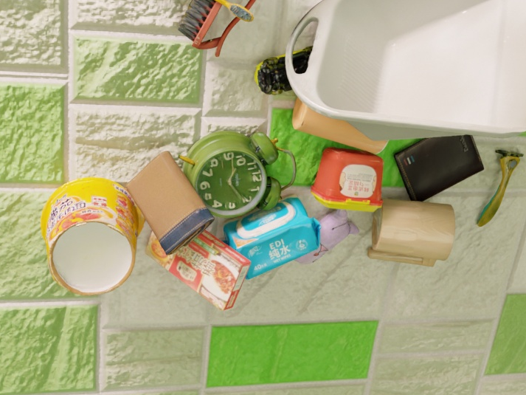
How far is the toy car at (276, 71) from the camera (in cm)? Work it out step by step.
Edge pixels: (254, 80), (307, 65)
Actual size ~ 7.4 cm
Size in the image = sqrt((307 - 254)**2 + (80 - 65)**2) = 55 px
Focal length ~ 680 px
Depth = focal length * actual size / size in the image = 680 * 7.4 / 55 = 91.5 cm
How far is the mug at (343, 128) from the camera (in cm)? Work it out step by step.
Edge pixels: (292, 112), (378, 153)
Actual size ~ 13.0 cm
Size in the image = sqrt((378 - 292)**2 + (153 - 112)**2) = 95 px
Depth = focal length * actual size / size in the image = 680 * 13.0 / 95 = 93.1 cm
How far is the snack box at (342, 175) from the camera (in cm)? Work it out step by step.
Edge pixels: (311, 186), (382, 185)
Actual size ~ 10.0 cm
Size in the image = sqrt((382 - 311)**2 + (186 - 185)**2) = 71 px
Depth = focal length * actual size / size in the image = 680 * 10.0 / 71 = 95.8 cm
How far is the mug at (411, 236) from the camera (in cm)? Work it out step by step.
Edge pixels: (372, 232), (455, 232)
Actual size ~ 12.4 cm
Size in the image = 455 - 372 = 83 px
Depth = focal length * actual size / size in the image = 680 * 12.4 / 83 = 101.6 cm
